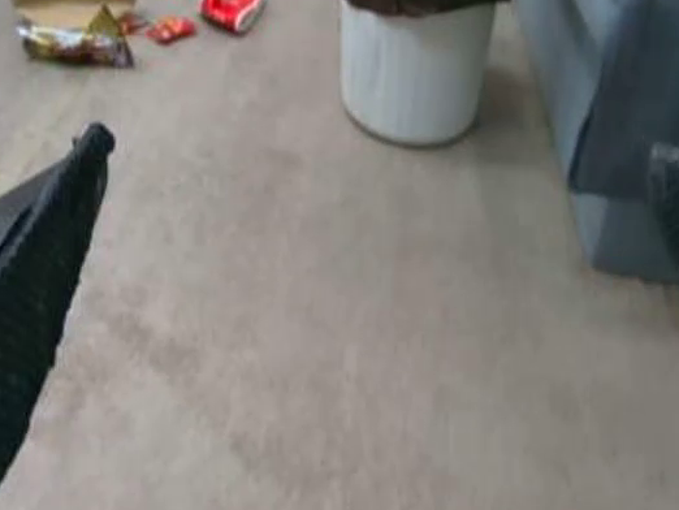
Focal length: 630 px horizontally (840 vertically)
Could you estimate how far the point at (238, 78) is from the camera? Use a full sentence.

The depth of the point at (238, 78) is 0.973 m.

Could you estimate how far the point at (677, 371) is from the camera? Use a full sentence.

The depth of the point at (677, 371) is 0.620 m.

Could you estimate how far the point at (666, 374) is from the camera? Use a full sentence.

The depth of the point at (666, 374) is 0.620 m.

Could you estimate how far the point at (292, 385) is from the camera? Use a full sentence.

The depth of the point at (292, 385) is 0.582 m.

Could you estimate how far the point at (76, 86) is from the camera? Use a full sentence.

The depth of the point at (76, 86) is 0.926 m.

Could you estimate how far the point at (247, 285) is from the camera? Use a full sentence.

The depth of the point at (247, 285) is 0.667 m.

